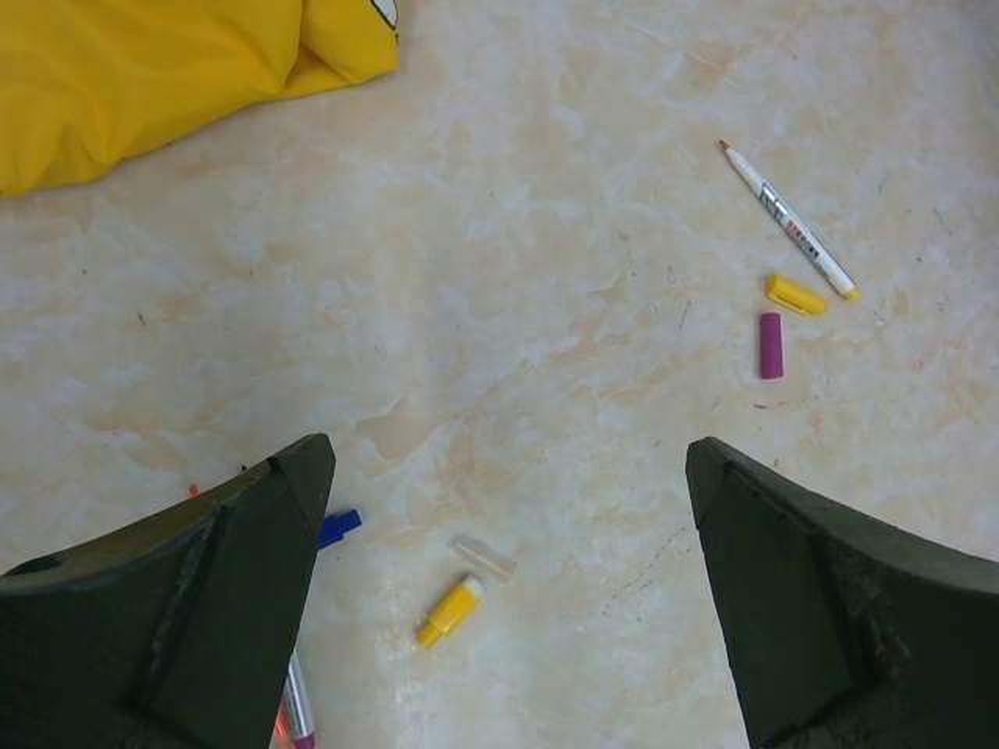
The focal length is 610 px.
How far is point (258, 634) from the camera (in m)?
0.106
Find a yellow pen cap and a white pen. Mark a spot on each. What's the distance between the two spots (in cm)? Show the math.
Yellow pen cap: at (785, 292), depth ≈ 38.0 cm
White pen: at (775, 203), depth ≈ 39.6 cm
Gap in the image plane ≈ 6.0 cm
Depth gap = 39.6 − 38.0 = 1.6 cm
Straight-line distance = √(gap in the image plane² + depth gap²) = √(6.0² + 1.6²) = 6.2 cm
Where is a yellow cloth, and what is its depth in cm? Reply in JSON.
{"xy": [105, 78], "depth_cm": 26.7}
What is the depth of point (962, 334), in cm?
42.3
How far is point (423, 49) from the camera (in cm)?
35.1
